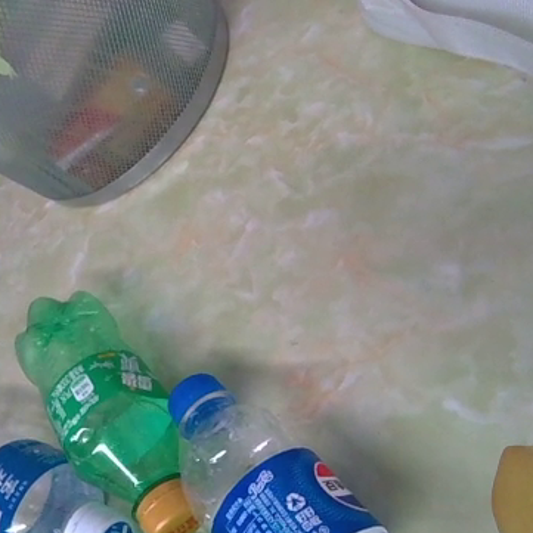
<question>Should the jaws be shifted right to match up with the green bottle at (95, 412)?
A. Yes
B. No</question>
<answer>B. No</answer>
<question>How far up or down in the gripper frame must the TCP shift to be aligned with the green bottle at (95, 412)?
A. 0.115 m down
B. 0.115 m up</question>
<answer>A. 0.115 m down</answer>
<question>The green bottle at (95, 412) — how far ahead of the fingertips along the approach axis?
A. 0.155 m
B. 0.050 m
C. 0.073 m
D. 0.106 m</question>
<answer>A. 0.155 m</answer>
